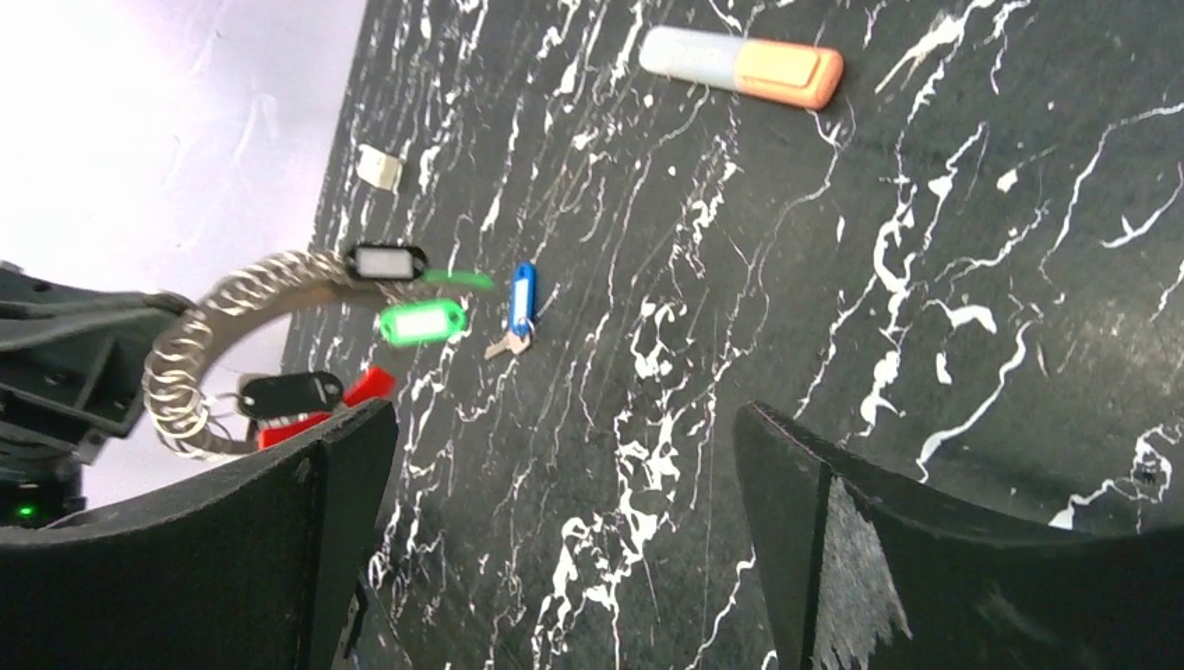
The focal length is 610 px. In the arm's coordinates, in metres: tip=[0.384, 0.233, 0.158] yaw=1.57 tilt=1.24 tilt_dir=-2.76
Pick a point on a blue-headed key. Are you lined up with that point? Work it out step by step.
Blue-headed key: pixel (520, 328)
Spot straight below the gripper: (830, 430)
Offset right in the image ≈ -0.202 m
Offset up in the image ≈ 0.075 m
Image right, in the arm's axes = (cos(yaw), sin(yaw)) = (cos(1.57), sin(1.57)) = (0.001, 1.000)
Image up, in the arm's axes = (-sin(yaw), cos(yaw)) = (-1.000, 0.001)
Move = offset right × image right + offset up × image up = -0.202 × (0.001, 1.000) + 0.075 × (-1.000, 0.001) = (-0.075, -0.202) m
Goal = tip + move = (0.384, 0.233) + (-0.075, -0.202) = (0.309, 0.031) m
Length of the move = √((-0.075)² + (-0.202)²) = 0.215 m
Lined up (within 0.02 m)? 0.215 ≥ 0.02, so no
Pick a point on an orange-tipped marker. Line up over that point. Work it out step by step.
Orange-tipped marker: pixel (786, 73)
Spot straight below the gripper: (830, 430)
Offset right in the image ≈ 0.005 m (measured parallel to the ground, though from here the point appears left of the landing spot)
Offset up in the image ≈ 0.149 m
Image right, in the arm's axes = (cos(yaw), sin(yaw)) = (cos(1.57), sin(1.57)) = (0.001, 1.000)
Image up, in the arm's axes = (-sin(yaw), cos(yaw)) = (-1.000, 0.001)
Move = offset right × image right + offset up × image up = 0.005 × (0.001, 1.000) + 0.149 × (-1.000, 0.001) = (-0.149, 0.005) m
Goal = tip + move = (0.384, 0.233) + (-0.149, 0.005) = (0.235, 0.238) m
Length of the move = √((-0.149)² + 0.005²) = 0.149 m
Lined up already (within 0.02 m)? 0.149 ≥ 0.02, so no
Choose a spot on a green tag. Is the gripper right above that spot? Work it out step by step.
Green tag: pixel (479, 279)
Spot straight below the gripper: (830, 430)
Offset right in the image ≈ -0.253 m
Offset up in the image ≈ 0.121 m
Image right, in the arm's axes = (cos(yaw), sin(yaw)) = (cos(1.57), sin(1.57)) = (0.001, 1.000)
Image up, in the arm's axes = (-sin(yaw), cos(yaw)) = (-1.000, 0.001)
Move = offset right × image right + offset up × image up = -0.253 × (0.001, 1.000) + 0.121 × (-1.000, 0.001) = (-0.121, -0.253) m
Goal = tip + move = (0.384, 0.233) + (-0.121, -0.253) = (0.263, -0.020) m
Length of the move = √((-0.121)² + (-0.253)²) = 0.280 m
Lined up (within 0.02 m)? 0.280 ≥ 0.02, so no
